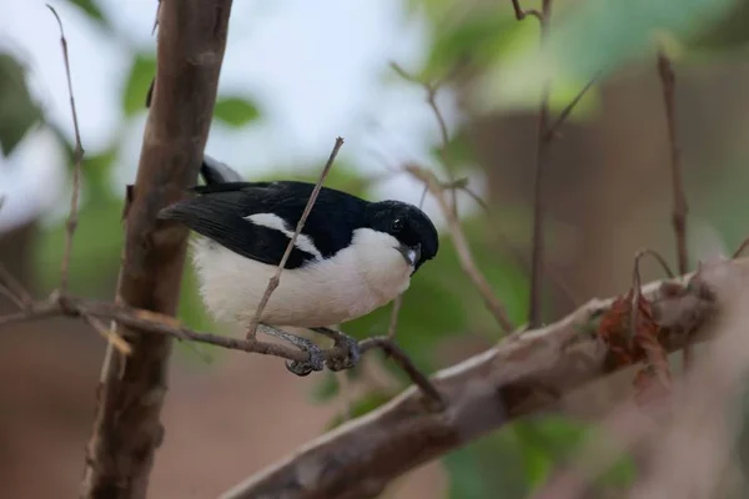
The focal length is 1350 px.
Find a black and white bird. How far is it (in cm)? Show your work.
Location: (317, 263)
Endpoints: (160, 216), (415, 271)
Size in the image = sqrt((415 - 160)^2 + (271 - 216)^2) = 261 px
Actual size ≈ 13.5 cm
Depth = focal length * actual size / size in the image = 1350 * 13.5 / 261 = 69.8 cm
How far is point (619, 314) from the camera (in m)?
0.715
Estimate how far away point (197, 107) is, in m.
0.703
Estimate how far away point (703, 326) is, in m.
0.725
